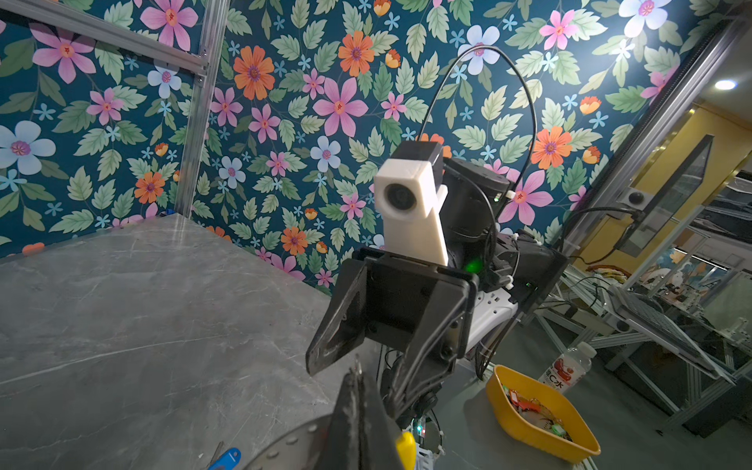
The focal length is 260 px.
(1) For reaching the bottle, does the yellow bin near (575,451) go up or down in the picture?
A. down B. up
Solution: B. up
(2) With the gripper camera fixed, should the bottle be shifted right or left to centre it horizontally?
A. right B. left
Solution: B. left
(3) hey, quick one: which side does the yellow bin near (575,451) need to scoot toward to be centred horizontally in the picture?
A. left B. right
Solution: A. left
